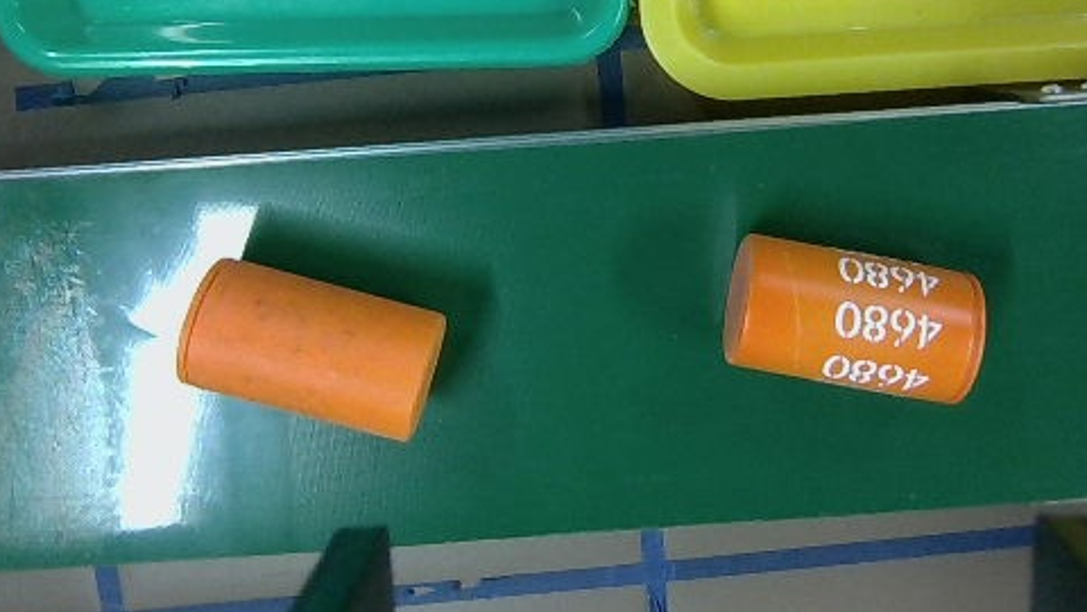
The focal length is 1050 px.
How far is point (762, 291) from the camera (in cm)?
36.3
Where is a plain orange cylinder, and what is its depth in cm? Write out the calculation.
Location: (272, 336)
Opposite edges: (188, 315), (431, 379)
Apparent span = √((431 - 188)² + (379 - 315)²) = 251 px
Real span ≈ 8.7 cm
Depth = focal length × real span / apparent span = 1050 × 8.7 / 251 = 36.4 cm
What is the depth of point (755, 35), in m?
0.437
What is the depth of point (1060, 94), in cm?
38.0
